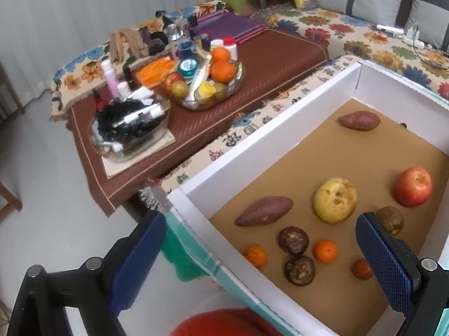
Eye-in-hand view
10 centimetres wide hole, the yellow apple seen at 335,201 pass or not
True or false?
true
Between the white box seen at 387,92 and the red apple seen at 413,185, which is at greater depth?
the white box
